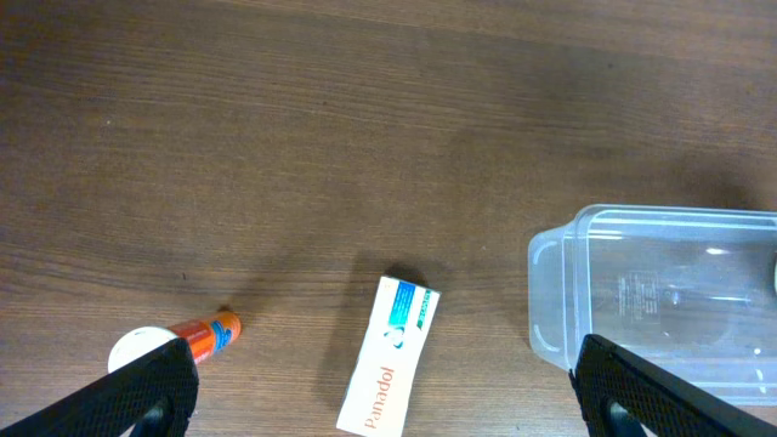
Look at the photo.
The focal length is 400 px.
Query: Where does the white cap sit, left or right, with respect to the gripper?
Result: left
Query: Give me the depth of the white cap. In cm, please. A rough figure will do. Leave out the unit.
Result: 19
